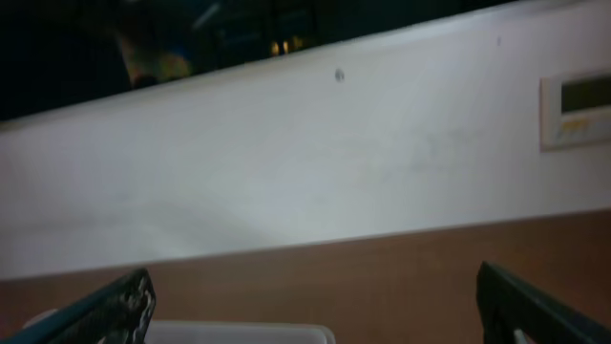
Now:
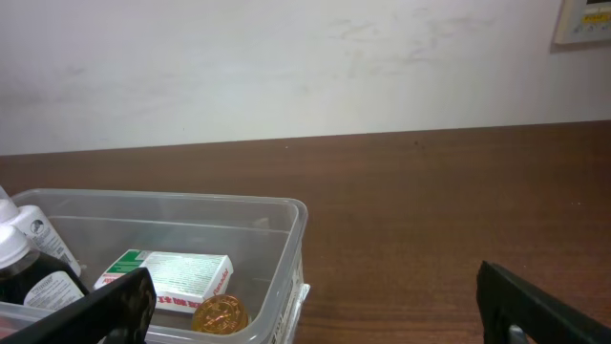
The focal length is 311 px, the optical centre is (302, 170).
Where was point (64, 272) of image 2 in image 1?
out of view
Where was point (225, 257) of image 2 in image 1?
out of view
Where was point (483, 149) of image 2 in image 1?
[499, 247]
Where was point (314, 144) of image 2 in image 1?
[336, 250]
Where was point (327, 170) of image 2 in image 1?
[350, 278]
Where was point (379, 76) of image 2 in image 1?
[389, 184]
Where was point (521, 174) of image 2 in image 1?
[541, 274]
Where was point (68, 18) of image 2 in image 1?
[122, 155]
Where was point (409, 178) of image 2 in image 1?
[429, 283]
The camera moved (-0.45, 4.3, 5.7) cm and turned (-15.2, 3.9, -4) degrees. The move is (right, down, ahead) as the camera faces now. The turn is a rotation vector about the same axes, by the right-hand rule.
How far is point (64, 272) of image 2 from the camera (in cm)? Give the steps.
Match in image 1: out of view, so can't triangulate
Estimated depth ~ 27.5 cm
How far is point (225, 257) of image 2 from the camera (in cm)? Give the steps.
Match in image 1: out of view, so can't triangulate
Estimated depth ~ 30.7 cm
